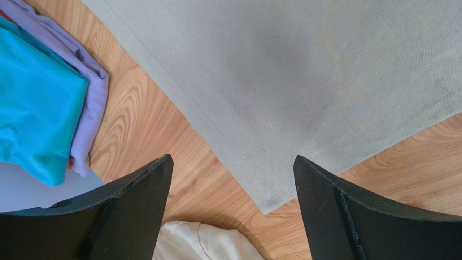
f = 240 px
Q1. Compute the distance from the fingertips to the teal cotton t-shirt at (44, 86).
A1. 10.2 inches

Q2. Fingertips to the lilac shirt at (39, 25), what's the distance?
A2. 11.4 inches

